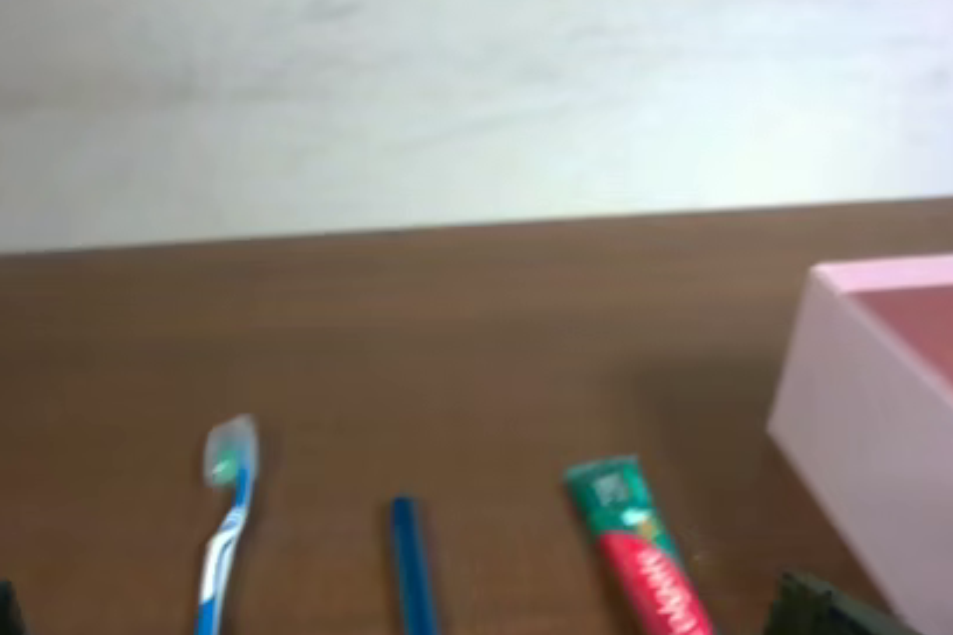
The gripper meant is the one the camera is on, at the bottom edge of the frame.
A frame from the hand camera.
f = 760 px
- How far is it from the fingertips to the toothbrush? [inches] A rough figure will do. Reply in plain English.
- Straight-line range from the fingertips to the toothbrush: 12 inches.
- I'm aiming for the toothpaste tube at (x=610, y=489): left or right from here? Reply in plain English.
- The side of the gripper that the toothpaste tube is on is the right.
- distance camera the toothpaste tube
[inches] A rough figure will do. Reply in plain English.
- From the lens, the toothpaste tube is about 13 inches away.
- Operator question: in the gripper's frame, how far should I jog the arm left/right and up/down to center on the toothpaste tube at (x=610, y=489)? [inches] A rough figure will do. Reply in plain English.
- The in-plane displacement from the gripper axis to the toothpaste tube at (x=610, y=489) amounts to 4 inches right and 5 inches down.
